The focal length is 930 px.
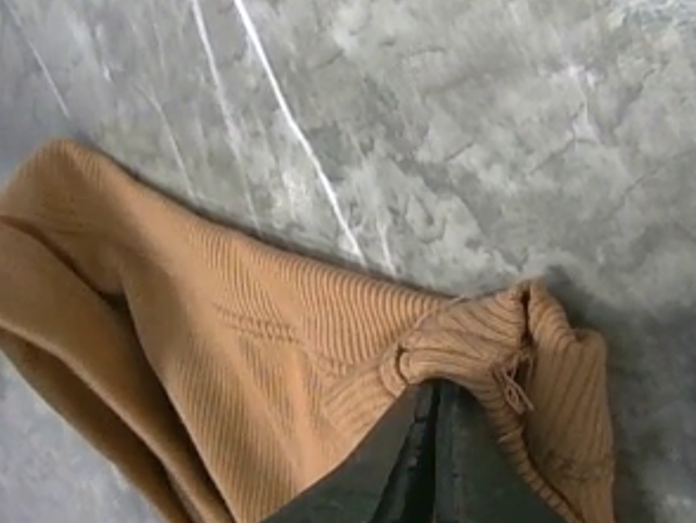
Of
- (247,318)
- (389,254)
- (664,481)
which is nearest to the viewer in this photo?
(664,481)

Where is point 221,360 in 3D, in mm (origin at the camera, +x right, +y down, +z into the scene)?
(-29, 24, 226)

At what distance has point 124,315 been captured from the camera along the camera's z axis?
24.7 centimetres

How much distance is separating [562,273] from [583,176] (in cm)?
1.7

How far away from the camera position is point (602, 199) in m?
0.119

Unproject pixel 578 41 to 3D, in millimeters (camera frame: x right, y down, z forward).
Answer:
(28, -27, 112)

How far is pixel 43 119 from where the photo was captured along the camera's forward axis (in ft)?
0.875

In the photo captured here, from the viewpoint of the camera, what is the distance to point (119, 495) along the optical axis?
0.382m

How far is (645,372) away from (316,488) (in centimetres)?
5.3

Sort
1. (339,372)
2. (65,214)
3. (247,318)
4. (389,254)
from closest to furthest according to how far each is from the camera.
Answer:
(389,254), (339,372), (247,318), (65,214)

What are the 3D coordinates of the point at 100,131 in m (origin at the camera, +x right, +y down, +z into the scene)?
(-0.060, -0.032, 0.239)

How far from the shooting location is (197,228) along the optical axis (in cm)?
21.0

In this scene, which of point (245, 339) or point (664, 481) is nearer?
point (664, 481)

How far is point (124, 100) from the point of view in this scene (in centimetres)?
22.1

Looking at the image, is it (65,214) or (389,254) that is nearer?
(389,254)

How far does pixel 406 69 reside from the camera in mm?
140

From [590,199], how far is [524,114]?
0.048 ft

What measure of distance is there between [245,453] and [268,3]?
11.6cm

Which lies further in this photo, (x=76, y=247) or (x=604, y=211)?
(x=76, y=247)

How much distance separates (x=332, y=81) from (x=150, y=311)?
3.97 inches

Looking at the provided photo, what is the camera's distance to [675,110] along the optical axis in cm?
10.5

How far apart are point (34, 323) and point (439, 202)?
0.133 m

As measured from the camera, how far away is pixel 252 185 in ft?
0.628
